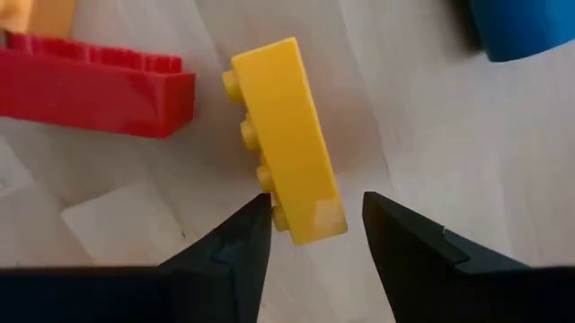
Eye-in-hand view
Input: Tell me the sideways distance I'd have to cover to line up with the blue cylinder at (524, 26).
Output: 2.4 inches right
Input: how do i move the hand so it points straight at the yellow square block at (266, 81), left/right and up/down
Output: 0.6 inches left and 1.9 inches up
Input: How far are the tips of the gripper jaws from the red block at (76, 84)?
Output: 3.4 inches
